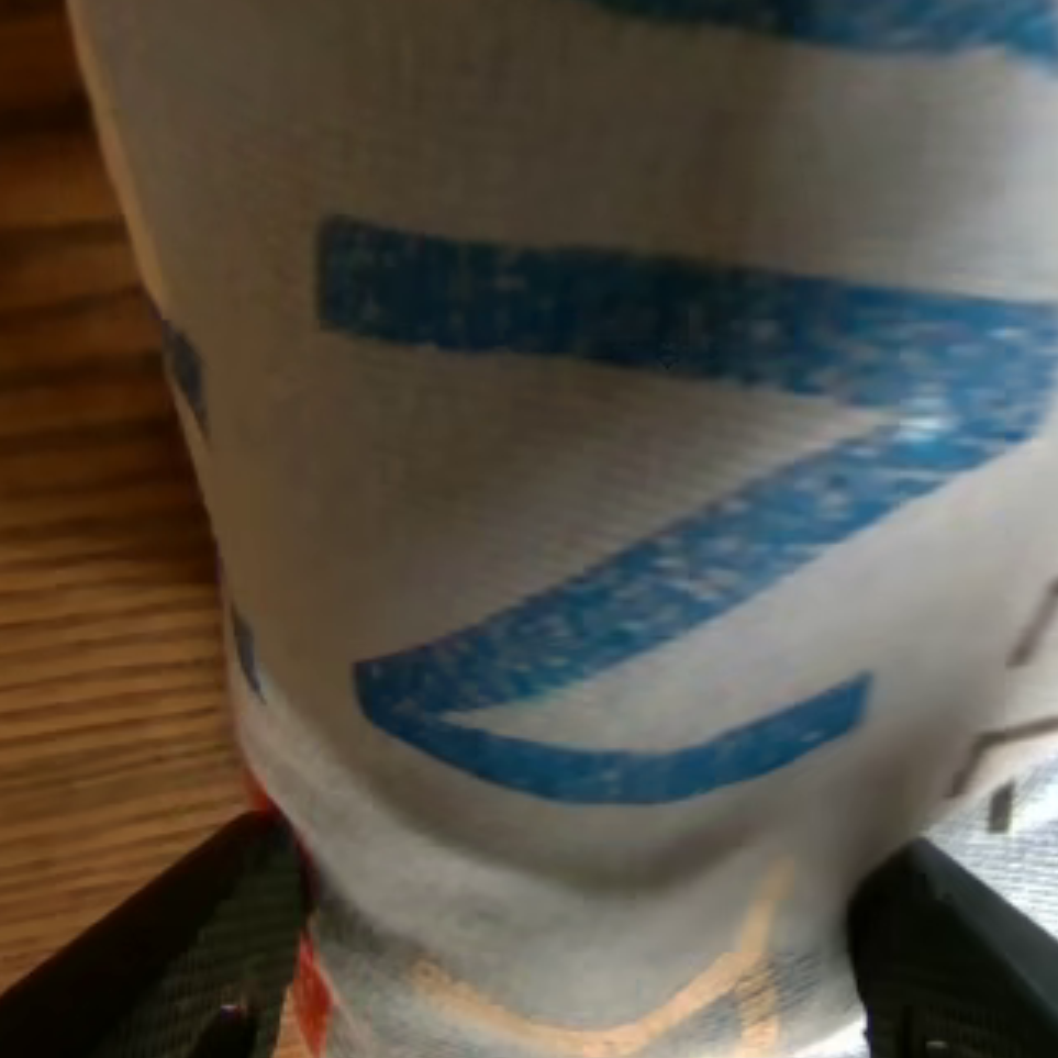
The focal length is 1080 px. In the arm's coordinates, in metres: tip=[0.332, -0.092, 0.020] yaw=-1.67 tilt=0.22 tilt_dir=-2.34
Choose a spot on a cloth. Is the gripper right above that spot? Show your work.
Cloth: pixel (901, 314)
Where the gripper would land: (562, 802)
Offset right in the image ≈ 0.029 m
Offset up in the image ≈ 0.046 m
Image right, in the arm's axes = (cos(yaw), sin(yaw)) = (cos(-1.67), sin(-1.67)) = (-0.099, -0.995)
Image up, in the arm's axes = (-sin(yaw), cos(yaw)) = (0.995, -0.099)
Move = offset right × image right + offset up × image up = 0.029 × (-0.099, -0.995) + 0.046 × (0.995, -0.099) = (0.043, -0.033) m
Target = tip + move = (0.332, -0.092) + (0.043, -0.033) = (0.375, -0.125) m
Distance to move = √(0.043² + (-0.033)²) = 0.054 m
Lined up (within 0.02 m)? 0.054 ≥ 0.02, so no
